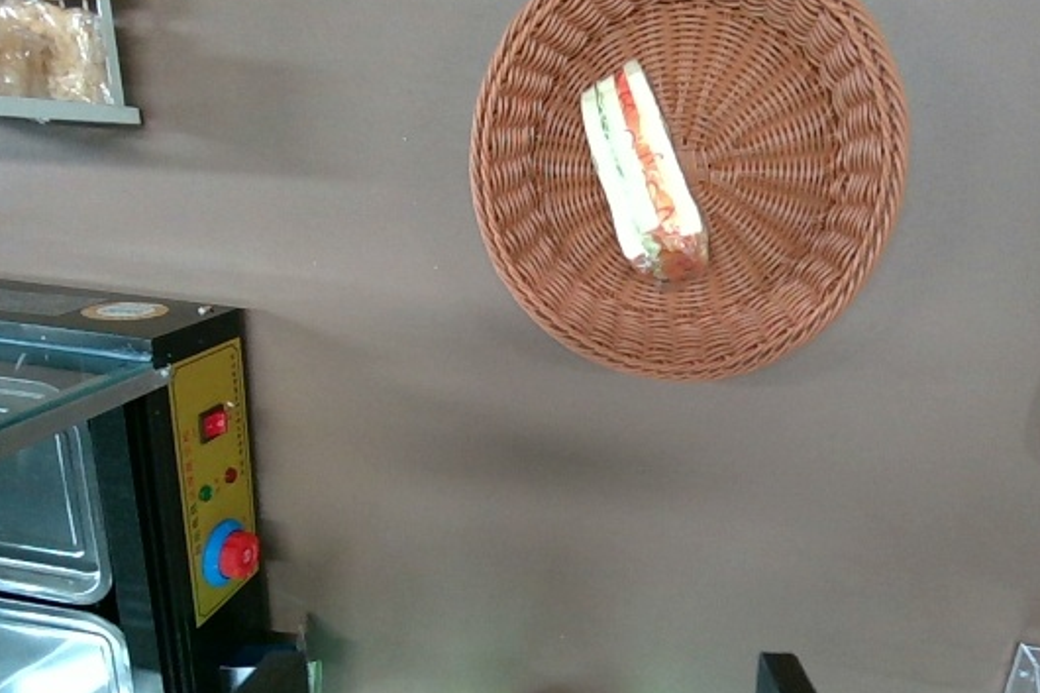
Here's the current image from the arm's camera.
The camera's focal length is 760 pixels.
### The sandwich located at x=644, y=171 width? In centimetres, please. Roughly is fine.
Approx. 5 cm

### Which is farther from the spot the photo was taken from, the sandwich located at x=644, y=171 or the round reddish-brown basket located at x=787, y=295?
The round reddish-brown basket

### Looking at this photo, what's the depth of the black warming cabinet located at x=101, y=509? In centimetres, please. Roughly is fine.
Approx. 59 cm

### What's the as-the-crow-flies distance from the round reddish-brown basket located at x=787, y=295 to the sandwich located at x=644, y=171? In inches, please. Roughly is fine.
Approx. 6 in

